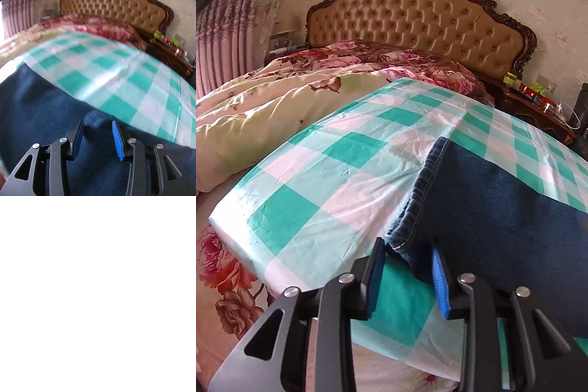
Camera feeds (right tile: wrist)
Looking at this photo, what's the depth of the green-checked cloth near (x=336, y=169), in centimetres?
18cm or so.
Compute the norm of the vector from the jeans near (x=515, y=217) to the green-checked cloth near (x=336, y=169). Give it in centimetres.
About 18cm.
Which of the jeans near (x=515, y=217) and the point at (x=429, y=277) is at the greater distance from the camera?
It would be the jeans near (x=515, y=217).
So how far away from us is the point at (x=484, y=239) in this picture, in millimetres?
Depth: 127mm.
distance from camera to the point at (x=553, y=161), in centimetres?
I'd say 27cm.
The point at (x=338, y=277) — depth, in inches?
It's roughly 3in from the lens.
